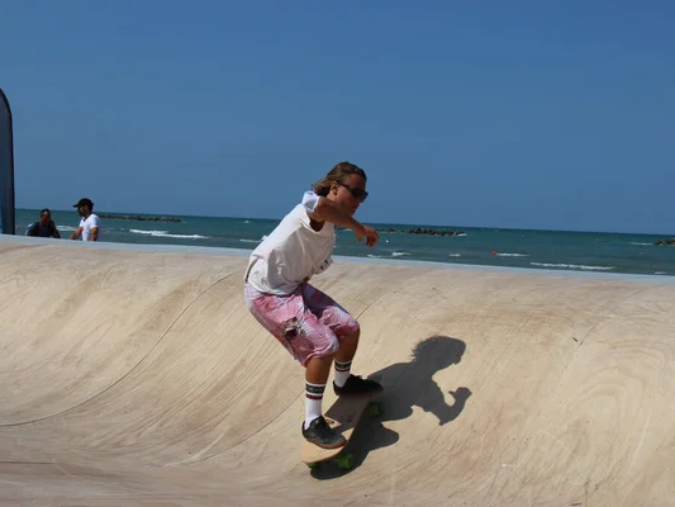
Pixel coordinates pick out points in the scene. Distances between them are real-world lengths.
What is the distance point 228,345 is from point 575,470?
2484mm

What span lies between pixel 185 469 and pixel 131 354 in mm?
1671

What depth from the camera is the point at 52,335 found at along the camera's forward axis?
20.0 ft

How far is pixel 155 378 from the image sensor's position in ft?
17.2

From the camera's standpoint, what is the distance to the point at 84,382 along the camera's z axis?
543cm

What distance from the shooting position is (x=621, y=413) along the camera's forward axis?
375 centimetres

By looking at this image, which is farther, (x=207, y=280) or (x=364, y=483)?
(x=207, y=280)

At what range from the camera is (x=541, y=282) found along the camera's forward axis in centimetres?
513

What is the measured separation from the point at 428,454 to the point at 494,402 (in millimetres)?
445

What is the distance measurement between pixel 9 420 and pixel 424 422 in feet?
8.37

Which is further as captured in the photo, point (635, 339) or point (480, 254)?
point (480, 254)

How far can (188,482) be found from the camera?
3800 millimetres

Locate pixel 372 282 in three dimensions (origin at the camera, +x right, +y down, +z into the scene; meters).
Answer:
(0.24, 0.20, 5.47)

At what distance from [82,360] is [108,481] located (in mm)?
2237

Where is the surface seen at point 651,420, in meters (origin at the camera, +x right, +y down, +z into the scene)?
(1.45, 0.77, 3.67)

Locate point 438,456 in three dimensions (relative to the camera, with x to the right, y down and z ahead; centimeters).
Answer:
(50, 100, 390)

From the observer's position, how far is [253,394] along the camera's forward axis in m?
4.77

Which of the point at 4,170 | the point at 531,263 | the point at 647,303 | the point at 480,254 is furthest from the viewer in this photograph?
the point at 480,254

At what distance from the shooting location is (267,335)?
517cm

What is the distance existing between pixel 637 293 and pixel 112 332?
3.65 meters

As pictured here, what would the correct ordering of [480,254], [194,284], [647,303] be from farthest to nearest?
[480,254]
[194,284]
[647,303]

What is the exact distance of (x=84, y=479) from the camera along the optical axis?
3.57 meters

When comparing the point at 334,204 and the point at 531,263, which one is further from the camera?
the point at 531,263
